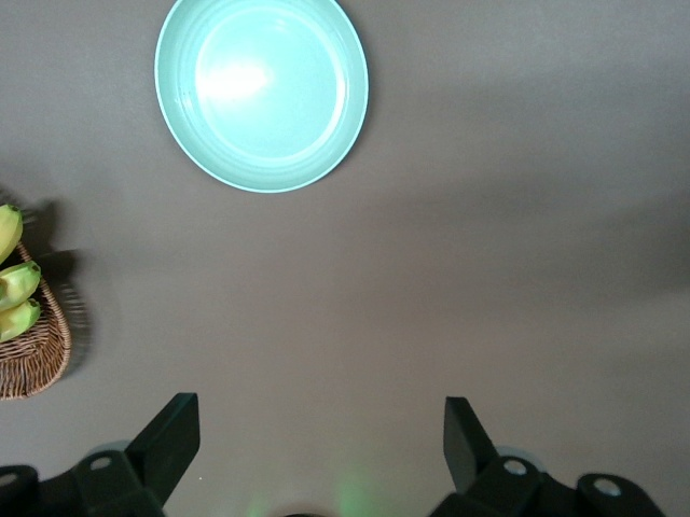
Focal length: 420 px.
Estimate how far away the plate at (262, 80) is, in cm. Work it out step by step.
Actual size ≈ 19.9 cm
Opposite edges: (157, 96), (368, 96)
Size in pixels = 368 - 157 = 211 px
Depth = focal length · actual size / size in pixels = 420 · 19.9 / 211 = 39.6 cm
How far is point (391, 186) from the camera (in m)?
0.45
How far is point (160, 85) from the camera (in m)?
0.39
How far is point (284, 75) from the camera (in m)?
0.40
